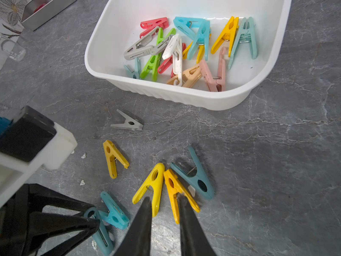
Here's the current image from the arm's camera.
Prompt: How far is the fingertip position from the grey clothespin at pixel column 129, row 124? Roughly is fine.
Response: 15 cm

